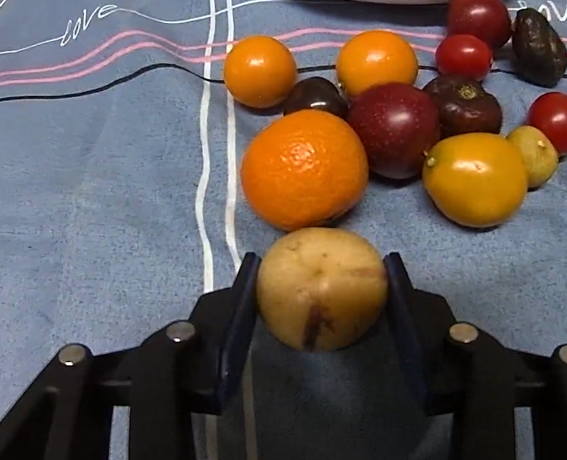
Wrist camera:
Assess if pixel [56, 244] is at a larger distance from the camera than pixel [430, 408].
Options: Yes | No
Yes

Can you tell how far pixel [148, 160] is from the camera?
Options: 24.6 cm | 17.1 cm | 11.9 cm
17.1 cm

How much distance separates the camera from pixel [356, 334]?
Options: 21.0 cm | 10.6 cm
10.6 cm

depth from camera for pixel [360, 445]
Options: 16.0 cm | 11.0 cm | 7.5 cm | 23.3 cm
11.0 cm

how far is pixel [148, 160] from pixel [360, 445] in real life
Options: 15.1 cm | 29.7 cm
15.1 cm

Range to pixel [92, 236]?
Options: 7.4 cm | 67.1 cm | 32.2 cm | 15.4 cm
15.4 cm

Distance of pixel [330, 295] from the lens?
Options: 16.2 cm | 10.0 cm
10.0 cm

